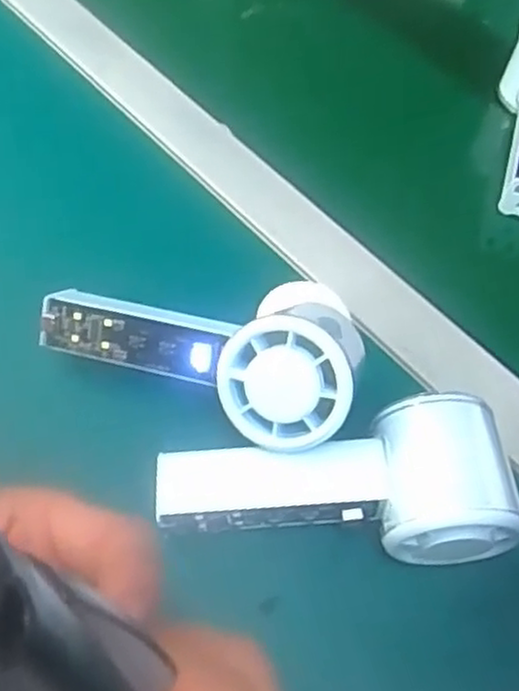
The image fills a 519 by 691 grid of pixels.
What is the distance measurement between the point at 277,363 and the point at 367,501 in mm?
68

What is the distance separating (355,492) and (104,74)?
336mm

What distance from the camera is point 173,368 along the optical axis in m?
0.339

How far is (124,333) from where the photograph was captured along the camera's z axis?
1.123ft

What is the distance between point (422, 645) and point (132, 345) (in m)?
0.181

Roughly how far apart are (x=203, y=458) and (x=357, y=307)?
0.132 meters

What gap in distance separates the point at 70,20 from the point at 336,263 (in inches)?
11.08

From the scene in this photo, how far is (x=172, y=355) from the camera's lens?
33.8 centimetres

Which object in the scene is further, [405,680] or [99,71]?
[99,71]

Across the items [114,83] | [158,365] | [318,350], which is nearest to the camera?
[318,350]

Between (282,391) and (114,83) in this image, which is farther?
(114,83)

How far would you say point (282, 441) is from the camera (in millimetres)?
315

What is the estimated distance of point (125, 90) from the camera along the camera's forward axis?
18.88 inches

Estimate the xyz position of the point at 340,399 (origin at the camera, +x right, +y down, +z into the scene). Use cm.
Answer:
(3.3, 2.2, 30.6)

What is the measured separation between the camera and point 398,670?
12.38 inches

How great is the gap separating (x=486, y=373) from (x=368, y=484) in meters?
0.116

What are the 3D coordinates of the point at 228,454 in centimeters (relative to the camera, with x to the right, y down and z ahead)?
(-1.4, 4.7, 32.5)

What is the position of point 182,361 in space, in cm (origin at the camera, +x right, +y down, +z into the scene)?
(-3.5, 0.7, 33.7)

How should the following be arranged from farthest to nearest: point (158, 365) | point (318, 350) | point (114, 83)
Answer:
point (114, 83)
point (158, 365)
point (318, 350)

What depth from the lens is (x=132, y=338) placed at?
13.46 inches

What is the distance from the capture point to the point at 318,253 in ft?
1.406

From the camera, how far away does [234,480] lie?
31.8 cm

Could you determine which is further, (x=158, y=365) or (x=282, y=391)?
(x=158, y=365)
